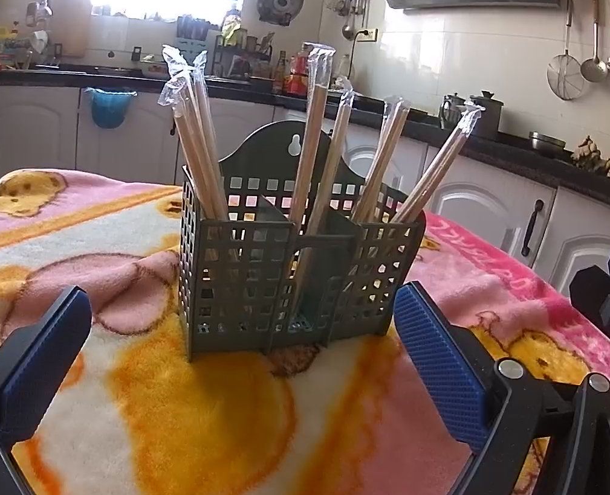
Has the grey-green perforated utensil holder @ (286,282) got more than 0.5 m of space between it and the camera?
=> nope
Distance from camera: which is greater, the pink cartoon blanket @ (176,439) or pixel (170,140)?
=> pixel (170,140)
